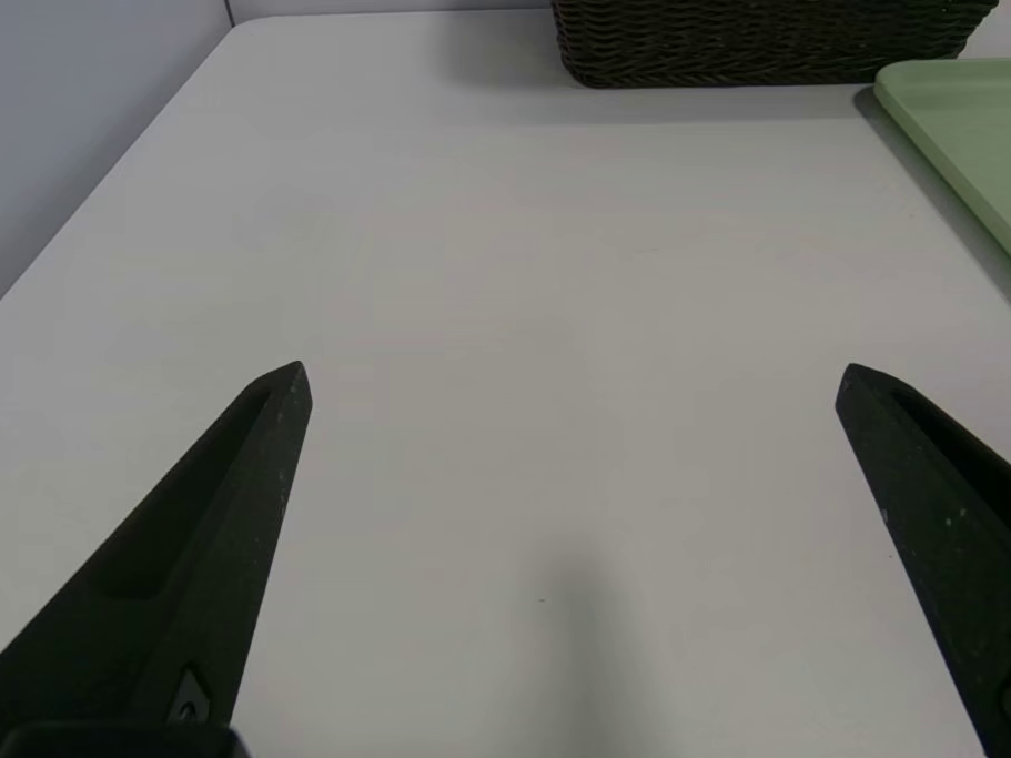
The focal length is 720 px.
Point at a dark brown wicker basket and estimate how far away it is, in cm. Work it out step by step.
Location: (636, 42)
Edge pixels: (559, 43), (963, 43)
Size in the image = 963 − 559 = 404 px
Actual size ≈ 23.8 cm
Depth = focal length × actual size / size in the image = 720 × 23.8 / 404 = 42.4 cm
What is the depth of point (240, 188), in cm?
36.2
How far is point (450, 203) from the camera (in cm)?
34.4
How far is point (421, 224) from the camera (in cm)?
33.2
